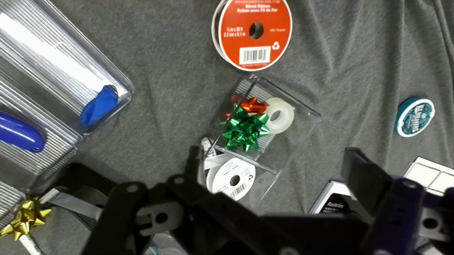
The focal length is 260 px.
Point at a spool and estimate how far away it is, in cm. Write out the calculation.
Position in the image: (251, 26)
Edge pixels: (211, 35), (291, 35)
Span in the image = 291 - 211 = 80 px
Physical span ≈ 10.1 cm
Depth = focal length * physical span / span in the image = 260 * 10.1 / 80 = 32.8 cm
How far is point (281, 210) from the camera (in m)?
0.513
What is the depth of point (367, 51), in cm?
39.6
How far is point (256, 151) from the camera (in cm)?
41.3
